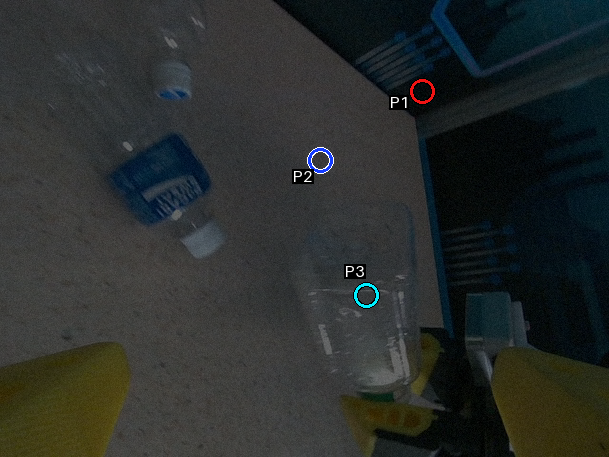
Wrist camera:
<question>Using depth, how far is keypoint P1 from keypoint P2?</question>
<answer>37.3 cm</answer>
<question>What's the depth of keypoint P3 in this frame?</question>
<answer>16.8 cm</answer>
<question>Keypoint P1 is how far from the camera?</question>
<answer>74.6 cm</answer>
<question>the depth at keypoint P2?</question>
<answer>50.4 cm</answer>
